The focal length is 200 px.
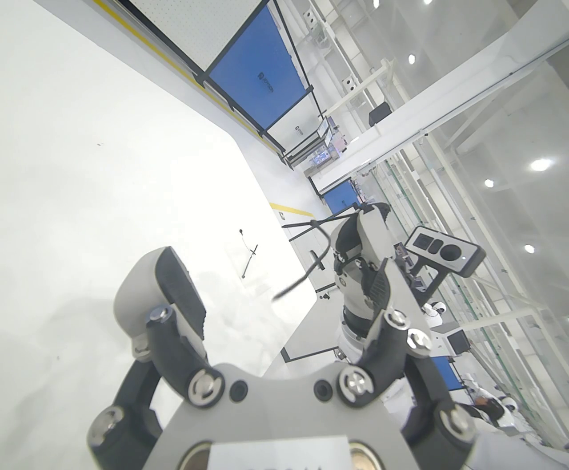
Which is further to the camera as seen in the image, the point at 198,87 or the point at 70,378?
the point at 198,87

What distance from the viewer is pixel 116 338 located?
172 millimetres

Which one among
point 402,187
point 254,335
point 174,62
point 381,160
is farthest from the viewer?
point 402,187

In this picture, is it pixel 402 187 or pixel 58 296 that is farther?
pixel 402 187

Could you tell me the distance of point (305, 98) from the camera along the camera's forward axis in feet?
8.138

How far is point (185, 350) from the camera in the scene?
0.072m

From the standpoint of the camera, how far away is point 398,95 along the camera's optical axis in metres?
3.526

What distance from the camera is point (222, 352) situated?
0.246m

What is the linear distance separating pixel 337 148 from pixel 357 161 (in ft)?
1.292

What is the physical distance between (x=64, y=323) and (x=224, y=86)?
2528 millimetres

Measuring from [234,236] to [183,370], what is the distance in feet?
1.077

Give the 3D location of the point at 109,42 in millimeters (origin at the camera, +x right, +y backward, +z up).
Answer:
(-1016, -1183, 1180)

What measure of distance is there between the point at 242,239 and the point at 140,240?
0.195 meters

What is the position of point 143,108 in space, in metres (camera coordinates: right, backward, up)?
(-0.226, -0.326, 0.218)

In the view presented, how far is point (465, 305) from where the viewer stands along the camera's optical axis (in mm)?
3564

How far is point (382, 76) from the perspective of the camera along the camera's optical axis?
349.3 cm

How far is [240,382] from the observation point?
0.199ft

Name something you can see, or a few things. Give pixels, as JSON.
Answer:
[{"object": "zip tie", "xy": [328, 241]}]
